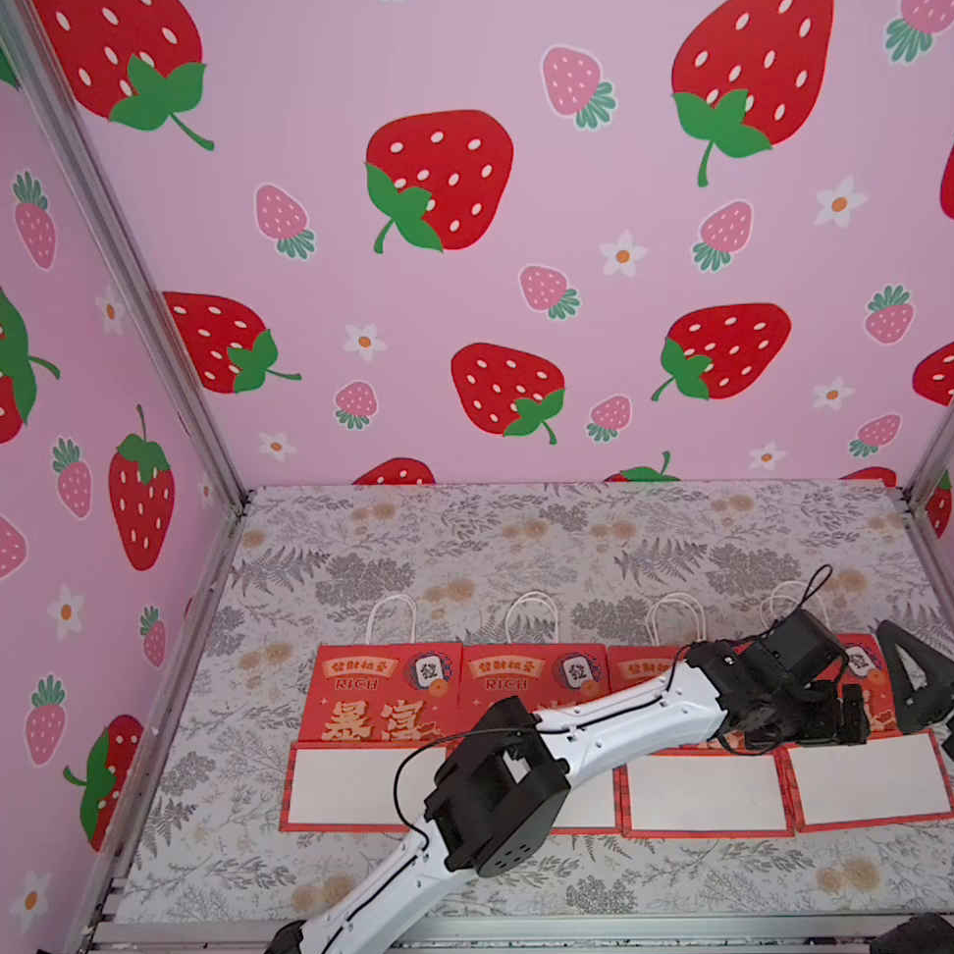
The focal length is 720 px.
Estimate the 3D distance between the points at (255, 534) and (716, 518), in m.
0.77
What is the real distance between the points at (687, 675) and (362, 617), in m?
0.59
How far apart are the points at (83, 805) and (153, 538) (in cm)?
36.1
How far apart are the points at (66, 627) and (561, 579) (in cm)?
65.7
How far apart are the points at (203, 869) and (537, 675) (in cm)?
47.2
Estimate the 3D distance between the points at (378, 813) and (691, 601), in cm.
53.0
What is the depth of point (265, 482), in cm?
124.6
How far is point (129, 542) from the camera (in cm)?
96.9
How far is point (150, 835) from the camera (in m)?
0.87
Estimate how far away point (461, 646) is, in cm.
104.5
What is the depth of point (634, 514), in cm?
121.4
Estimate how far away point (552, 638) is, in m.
1.05
